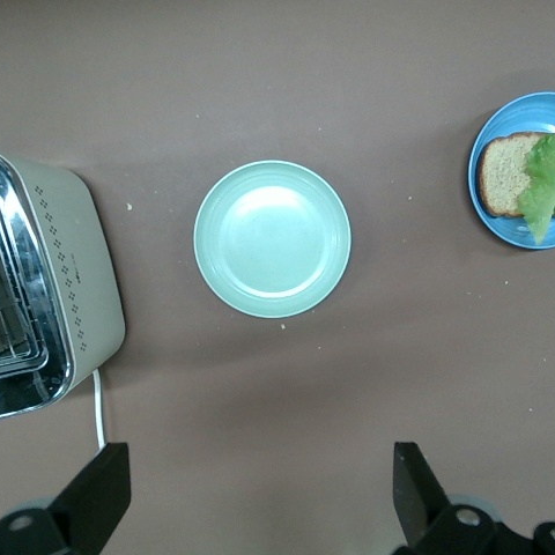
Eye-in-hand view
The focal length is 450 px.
If this image were rotated 180 degrees, which side of the toaster would the gripper be on, right or left?

left

Seen from the wrist camera, if a straight sideways move brings the gripper against the toaster, which side of the toaster, left or right, gets touched?

right

